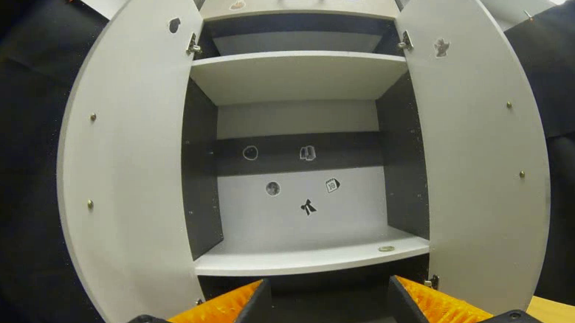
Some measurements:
How far apart are point (443, 69) and point (407, 184) in real space, point to point? Roughly is fine.
Answer:
12 inches.
Compute the depth of point (339, 122) in camera coordinates. Roughly is fine.
Answer:
26 inches.
what is distance of point (407, 321) to the camera
Roughly is fine.
Answer:
3 inches.
Let me know the depth of point (407, 189). Roughly is fine.
Answer:
20 inches.
Report the depth value at point (300, 313). Roughly is fine.
Answer:
18 inches.
Do you think point (407, 184) or point (443, 69) is closer to the camera?
Answer:
Point (443, 69).
